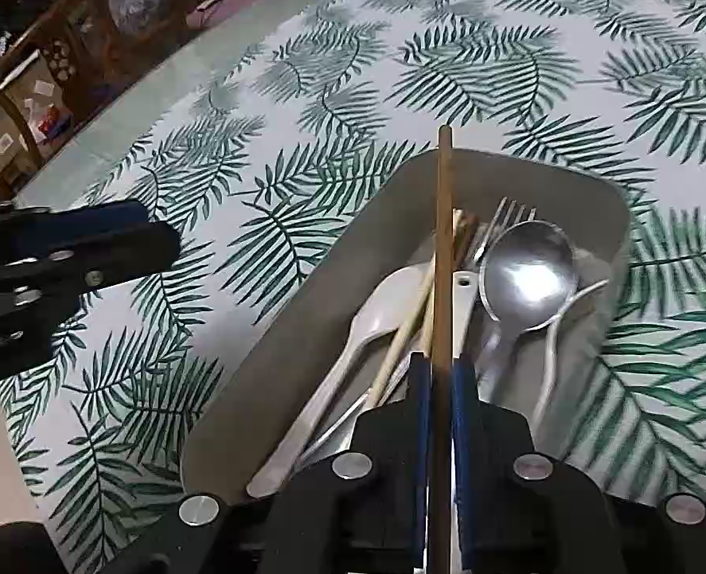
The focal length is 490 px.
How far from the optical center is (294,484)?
0.079 m

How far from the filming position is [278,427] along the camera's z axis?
0.230 metres

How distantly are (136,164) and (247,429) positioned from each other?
41.9cm

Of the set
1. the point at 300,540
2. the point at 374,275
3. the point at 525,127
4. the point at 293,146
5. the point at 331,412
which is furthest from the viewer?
the point at 293,146

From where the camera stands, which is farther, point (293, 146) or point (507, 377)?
point (293, 146)

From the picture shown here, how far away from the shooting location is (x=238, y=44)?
66.8 centimetres

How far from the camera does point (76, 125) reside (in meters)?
1.084

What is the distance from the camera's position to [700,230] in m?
0.218

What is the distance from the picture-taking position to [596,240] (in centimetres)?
21.7

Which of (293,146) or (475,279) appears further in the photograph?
(293,146)

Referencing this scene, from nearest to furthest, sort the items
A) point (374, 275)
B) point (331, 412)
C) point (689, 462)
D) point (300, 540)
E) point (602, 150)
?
point (300, 540), point (689, 462), point (331, 412), point (374, 275), point (602, 150)

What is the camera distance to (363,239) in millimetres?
242

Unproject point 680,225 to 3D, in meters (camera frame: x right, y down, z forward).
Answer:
(0.179, -0.032, 0.225)

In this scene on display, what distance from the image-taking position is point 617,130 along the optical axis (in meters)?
0.287

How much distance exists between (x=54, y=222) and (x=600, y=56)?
411mm

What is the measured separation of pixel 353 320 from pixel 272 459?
8.1 cm

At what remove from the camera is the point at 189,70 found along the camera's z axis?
2.205ft

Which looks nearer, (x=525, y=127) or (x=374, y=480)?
(x=374, y=480)

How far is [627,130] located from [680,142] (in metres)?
0.039

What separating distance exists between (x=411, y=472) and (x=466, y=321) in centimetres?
14.9

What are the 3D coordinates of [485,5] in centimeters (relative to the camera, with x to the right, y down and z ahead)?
(14.0, -32.1, 47.8)

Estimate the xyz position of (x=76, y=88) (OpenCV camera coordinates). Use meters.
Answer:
(-0.733, -0.475, 1.038)

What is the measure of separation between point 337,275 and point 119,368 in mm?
189
